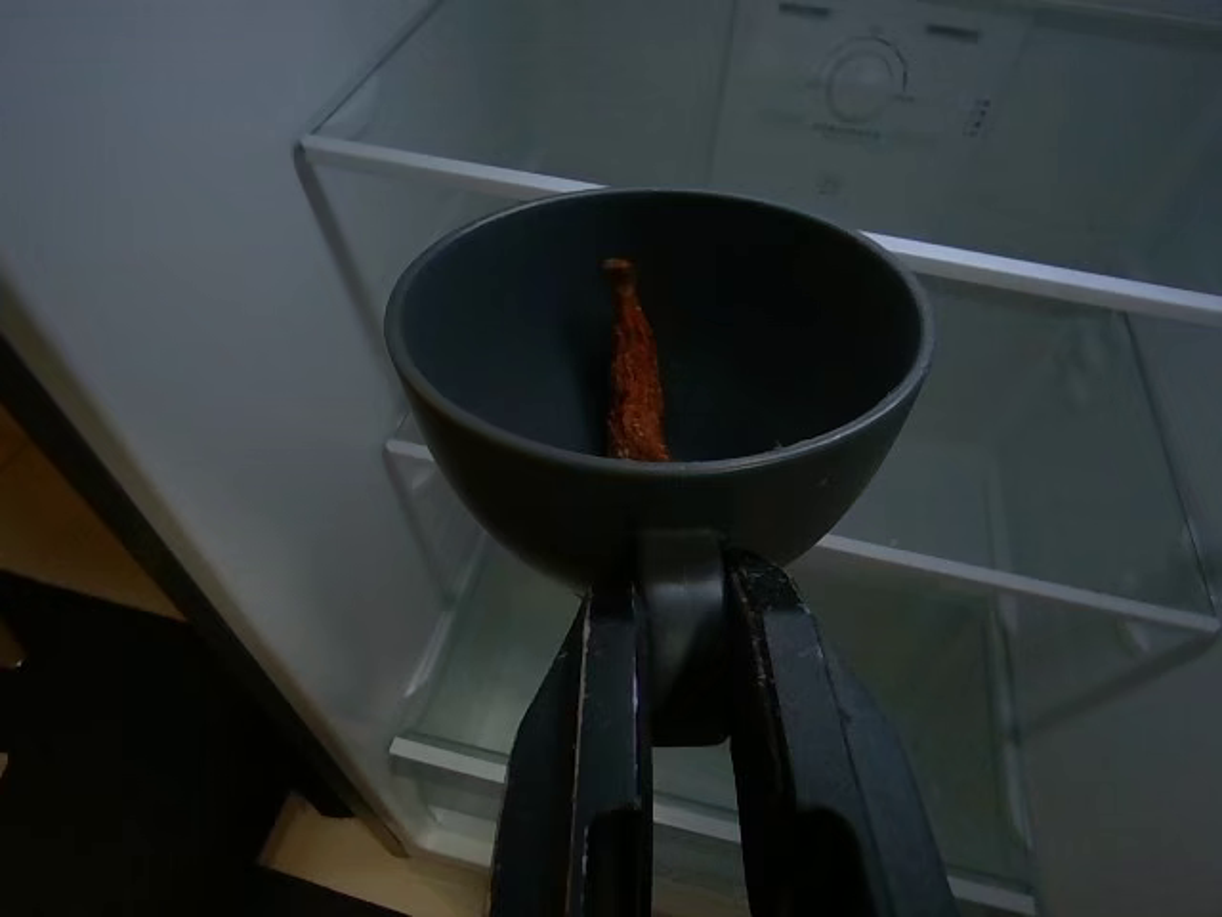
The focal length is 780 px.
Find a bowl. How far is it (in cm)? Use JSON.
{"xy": [657, 375], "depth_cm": 17.1}
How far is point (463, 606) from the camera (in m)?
0.670
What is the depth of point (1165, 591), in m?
0.414
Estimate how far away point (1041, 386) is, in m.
0.561
